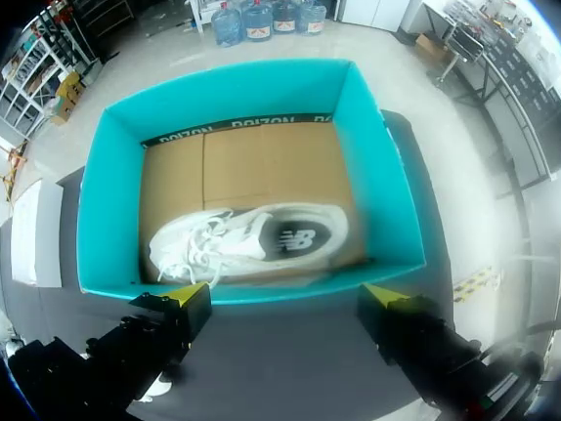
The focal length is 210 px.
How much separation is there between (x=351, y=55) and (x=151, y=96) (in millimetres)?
2033

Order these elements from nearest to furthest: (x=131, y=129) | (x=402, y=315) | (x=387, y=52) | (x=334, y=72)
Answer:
(x=402, y=315)
(x=334, y=72)
(x=131, y=129)
(x=387, y=52)

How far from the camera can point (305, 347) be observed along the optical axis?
0.28 m

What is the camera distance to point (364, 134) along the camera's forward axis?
0.26 m

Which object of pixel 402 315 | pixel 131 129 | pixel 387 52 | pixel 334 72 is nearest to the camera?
pixel 402 315

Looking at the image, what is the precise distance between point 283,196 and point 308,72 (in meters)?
0.20

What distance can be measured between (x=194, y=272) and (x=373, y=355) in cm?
33.8

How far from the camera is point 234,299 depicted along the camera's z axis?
162 mm

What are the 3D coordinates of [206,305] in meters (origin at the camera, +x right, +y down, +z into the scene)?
(-0.041, 0.051, 0.099)

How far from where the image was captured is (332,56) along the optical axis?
4.863 ft

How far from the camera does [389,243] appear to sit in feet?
0.76

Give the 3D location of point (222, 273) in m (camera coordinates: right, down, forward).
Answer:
(-0.085, 0.092, 0.282)

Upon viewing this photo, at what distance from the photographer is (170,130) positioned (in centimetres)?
32.9

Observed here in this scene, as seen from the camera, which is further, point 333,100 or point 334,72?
point 333,100

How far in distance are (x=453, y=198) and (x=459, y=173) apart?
275mm

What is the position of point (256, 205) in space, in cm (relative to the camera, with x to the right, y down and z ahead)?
(-3.9, -0.8, 33.2)

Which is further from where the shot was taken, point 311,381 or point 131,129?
point 131,129

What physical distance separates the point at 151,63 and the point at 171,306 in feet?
8.77

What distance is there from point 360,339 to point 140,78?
8.621 feet

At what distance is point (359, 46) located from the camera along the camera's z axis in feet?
5.06

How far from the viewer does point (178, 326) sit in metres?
0.07

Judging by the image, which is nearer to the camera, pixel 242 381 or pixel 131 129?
pixel 242 381

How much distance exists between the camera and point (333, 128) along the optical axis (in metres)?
0.36
